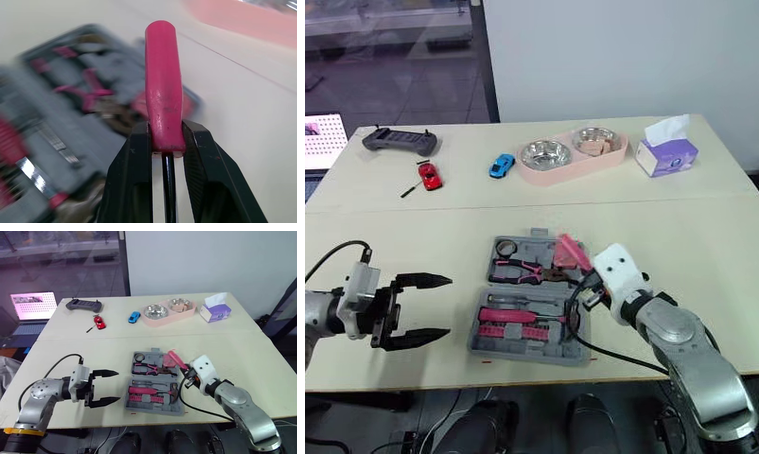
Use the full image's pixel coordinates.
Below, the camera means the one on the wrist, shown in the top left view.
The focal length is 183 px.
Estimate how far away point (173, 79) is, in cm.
9.5
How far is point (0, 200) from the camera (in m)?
0.137
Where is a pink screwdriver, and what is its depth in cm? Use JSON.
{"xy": [161, 83], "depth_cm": 9.3}
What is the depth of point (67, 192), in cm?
14.8
